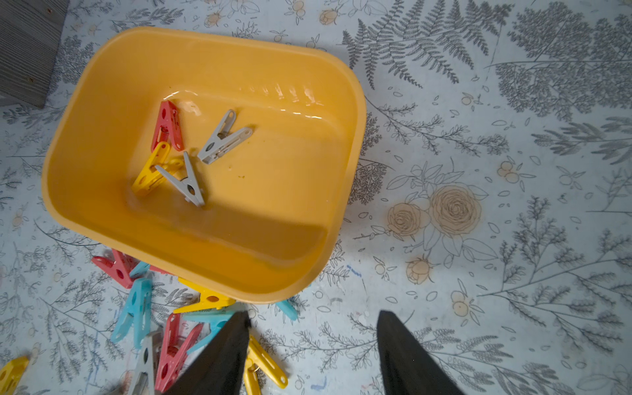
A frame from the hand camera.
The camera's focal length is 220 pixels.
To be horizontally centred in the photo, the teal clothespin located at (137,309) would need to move right.
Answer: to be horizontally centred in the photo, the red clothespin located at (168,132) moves right.
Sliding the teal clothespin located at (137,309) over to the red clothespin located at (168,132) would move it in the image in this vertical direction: up.
